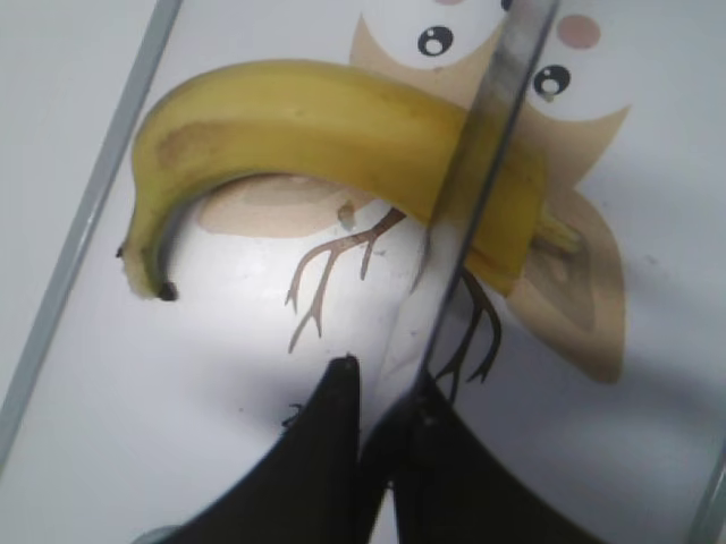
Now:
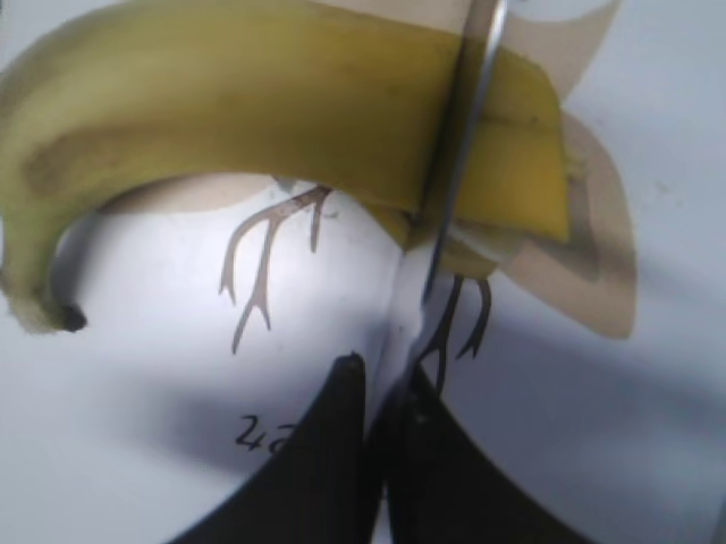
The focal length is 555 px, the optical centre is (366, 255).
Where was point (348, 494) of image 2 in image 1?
on the gripper
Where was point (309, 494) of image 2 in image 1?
on the gripper
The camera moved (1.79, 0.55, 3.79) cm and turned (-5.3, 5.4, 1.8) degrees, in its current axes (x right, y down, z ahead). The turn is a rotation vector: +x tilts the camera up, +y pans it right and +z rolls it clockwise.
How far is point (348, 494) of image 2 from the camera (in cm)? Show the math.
Same point in image 1: it moves with the camera, so can't triangulate
Depth by eye ≈ 7.2 cm
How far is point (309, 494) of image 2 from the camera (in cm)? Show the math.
Same point in image 1: it moves with the camera, so can't triangulate
Depth by eye ≈ 7.1 cm
